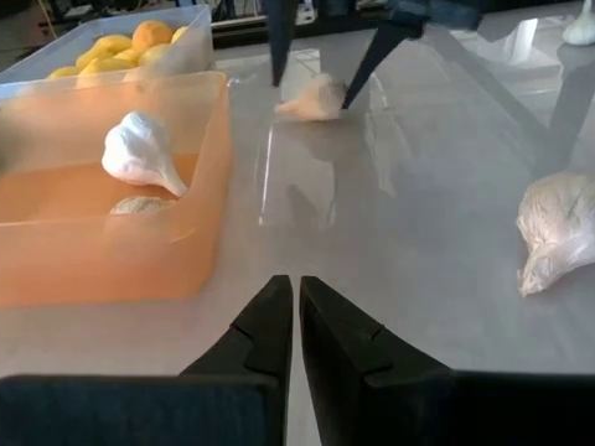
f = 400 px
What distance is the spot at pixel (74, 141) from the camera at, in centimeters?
It's roughly 34 centimeters from the lens.

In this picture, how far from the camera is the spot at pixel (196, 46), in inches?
18 inches, roughly.

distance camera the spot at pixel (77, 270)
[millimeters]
The camera is 199 millimeters from the spot at pixel (77, 270).

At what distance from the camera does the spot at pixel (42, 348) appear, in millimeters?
It's 199 millimeters away.

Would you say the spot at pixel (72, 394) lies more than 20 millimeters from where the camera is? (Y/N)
Y

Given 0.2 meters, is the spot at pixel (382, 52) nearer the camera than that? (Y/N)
N

